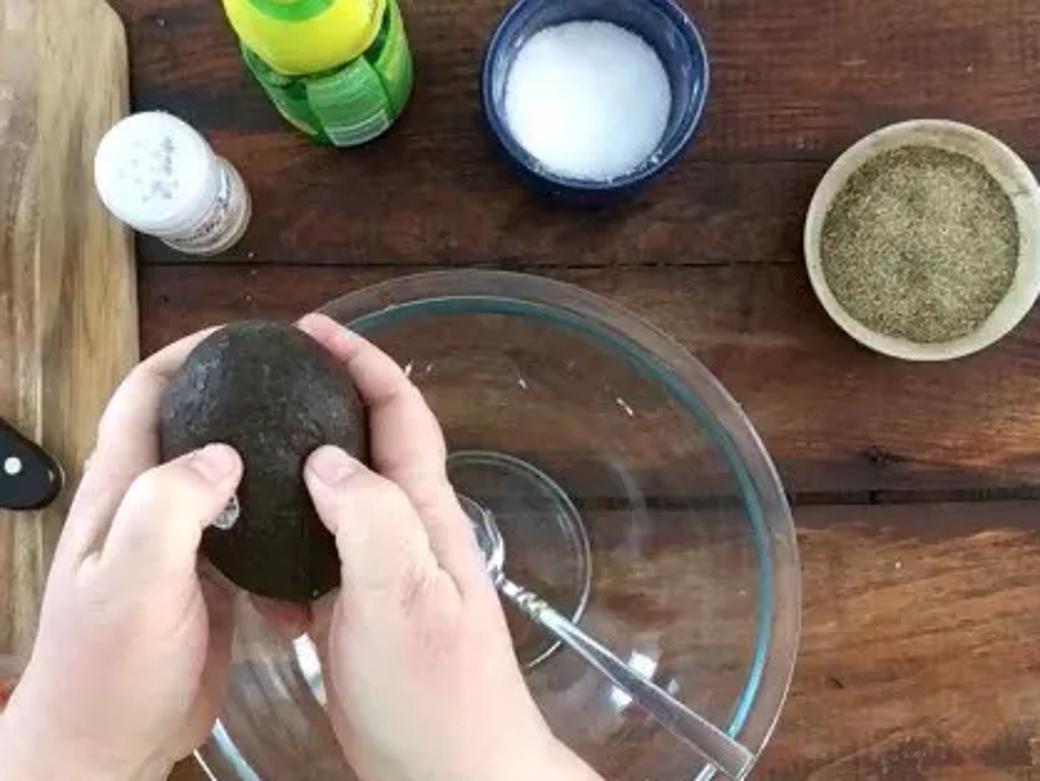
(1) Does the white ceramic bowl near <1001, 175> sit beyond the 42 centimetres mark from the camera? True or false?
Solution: true
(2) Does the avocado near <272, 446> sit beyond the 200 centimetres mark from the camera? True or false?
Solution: false
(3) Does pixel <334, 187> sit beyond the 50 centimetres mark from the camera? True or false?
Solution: true
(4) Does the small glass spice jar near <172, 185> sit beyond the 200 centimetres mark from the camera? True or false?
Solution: false
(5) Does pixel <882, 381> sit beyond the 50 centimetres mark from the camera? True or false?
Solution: true
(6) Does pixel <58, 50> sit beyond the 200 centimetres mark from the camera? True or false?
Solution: false
